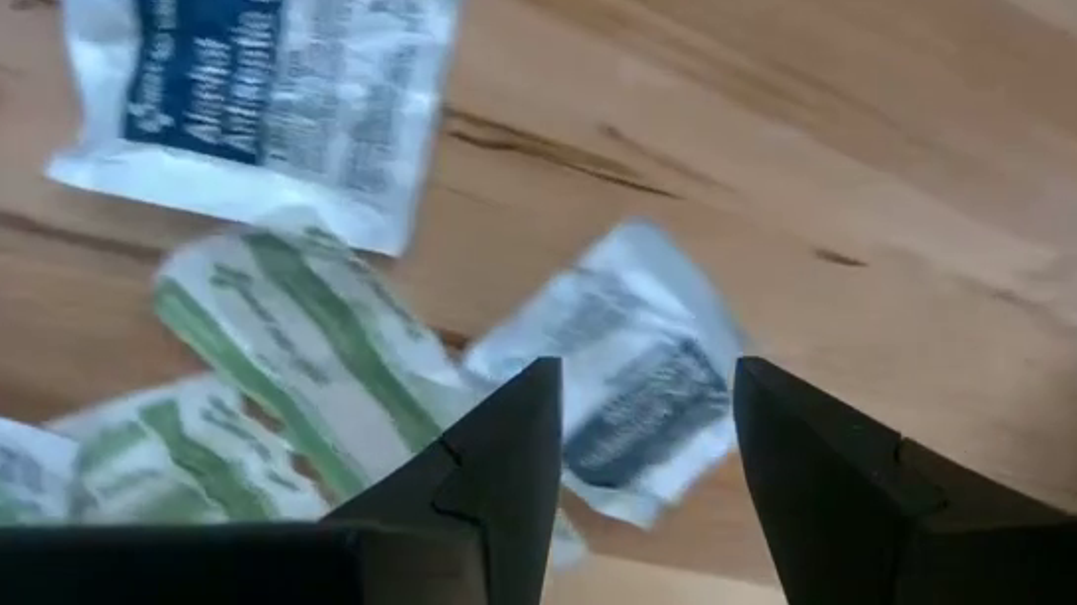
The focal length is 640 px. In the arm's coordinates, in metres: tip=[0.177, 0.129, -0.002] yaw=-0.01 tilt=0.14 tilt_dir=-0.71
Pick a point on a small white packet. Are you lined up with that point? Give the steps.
Small white packet: pixel (631, 317)
Where the gripper would land: (650, 355)
Error right in the image ~ -0.004 m
Error up in the image ~ 0.008 m
Image right, in the arm's axes = (cos(yaw), sin(yaw)) = (cos(-0.01), sin(-0.01)) = (1.000, -0.010)
Image up, in the arm's axes = (-sin(yaw), cos(yaw)) = (0.010, 1.000)
Move = error right * image right + error up * image up = -0.004 * (1.000, -0.010) + 0.008 * (0.010, 1.000) = (-0.004, 0.008) m
Target = tip + move = (0.177, 0.129) + (-0.004, 0.008) = (0.173, 0.137) m
Distance to move = sqrt((-0.004)**2 + 0.008**2) = 0.009 m
Lined up (within 0.02 m)? 0.009 < 0.02, so yes
